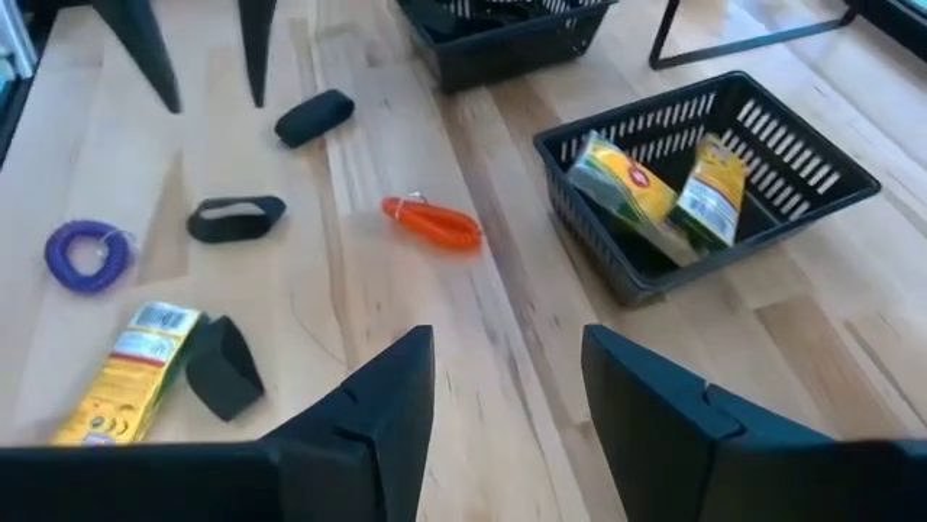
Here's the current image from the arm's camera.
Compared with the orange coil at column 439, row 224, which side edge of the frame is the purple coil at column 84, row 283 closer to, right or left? left
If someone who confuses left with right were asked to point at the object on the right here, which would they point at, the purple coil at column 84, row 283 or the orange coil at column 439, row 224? the purple coil
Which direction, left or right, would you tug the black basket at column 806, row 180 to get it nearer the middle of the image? left
